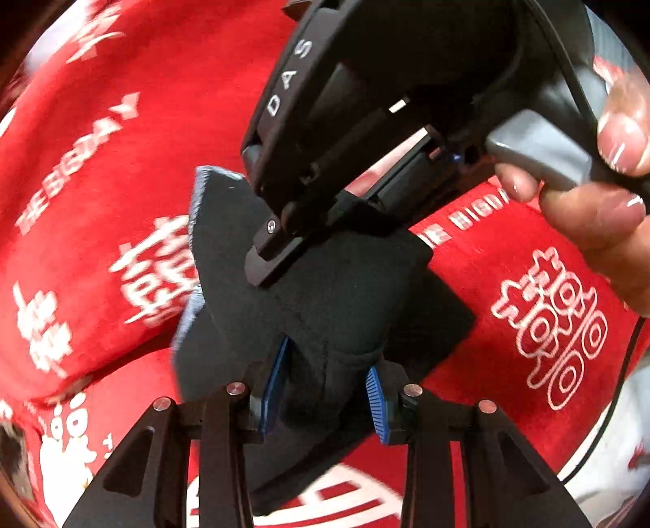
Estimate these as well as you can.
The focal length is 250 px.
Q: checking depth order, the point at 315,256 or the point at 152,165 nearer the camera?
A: The point at 315,256
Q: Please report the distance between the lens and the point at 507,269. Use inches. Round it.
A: Approximately 11 in
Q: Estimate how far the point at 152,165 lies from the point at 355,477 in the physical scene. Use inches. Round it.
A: Approximately 17 in
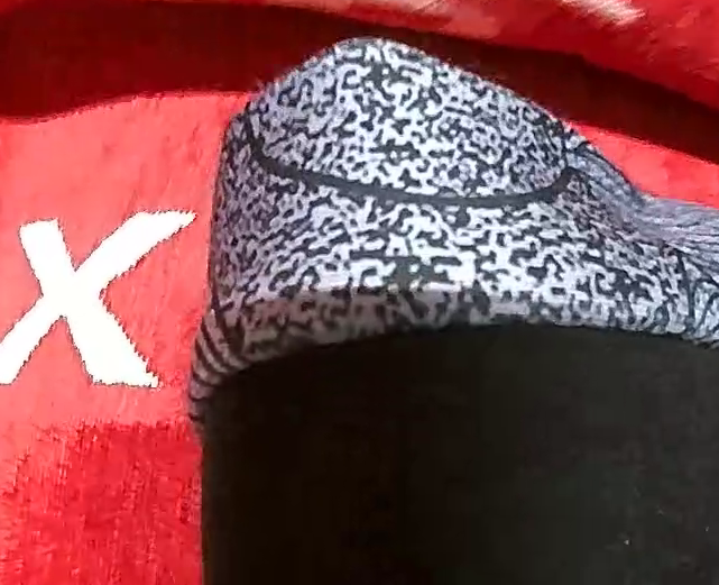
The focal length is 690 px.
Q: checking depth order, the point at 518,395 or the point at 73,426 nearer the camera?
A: The point at 518,395
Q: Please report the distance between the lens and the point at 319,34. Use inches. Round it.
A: Approximately 8 in
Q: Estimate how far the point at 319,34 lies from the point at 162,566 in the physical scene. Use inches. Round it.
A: Approximately 6 in
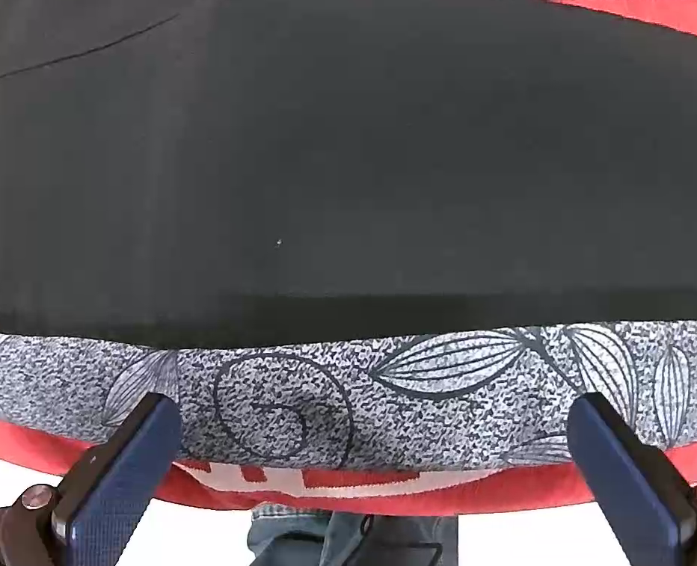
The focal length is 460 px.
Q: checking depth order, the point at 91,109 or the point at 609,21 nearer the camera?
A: The point at 609,21
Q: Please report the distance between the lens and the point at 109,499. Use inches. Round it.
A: Approximately 3 in
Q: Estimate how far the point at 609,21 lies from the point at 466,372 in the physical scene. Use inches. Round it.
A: Approximately 6 in
